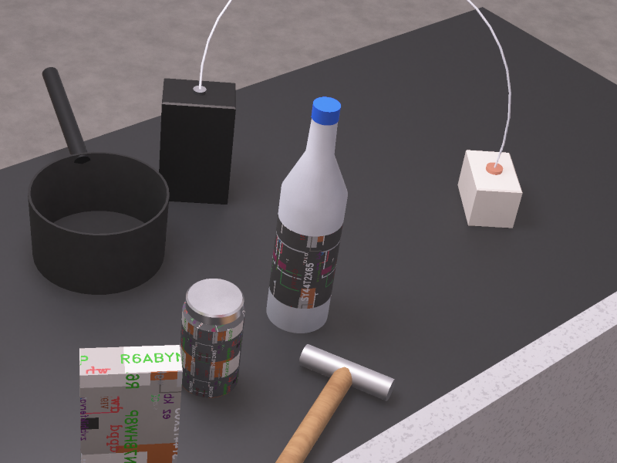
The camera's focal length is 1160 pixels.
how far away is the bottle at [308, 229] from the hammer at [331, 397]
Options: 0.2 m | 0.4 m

0.2 m

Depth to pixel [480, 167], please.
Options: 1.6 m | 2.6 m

1.6 m

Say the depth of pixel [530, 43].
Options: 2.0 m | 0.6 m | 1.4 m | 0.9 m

2.0 m

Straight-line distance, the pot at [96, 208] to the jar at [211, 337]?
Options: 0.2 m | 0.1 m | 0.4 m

0.4 m

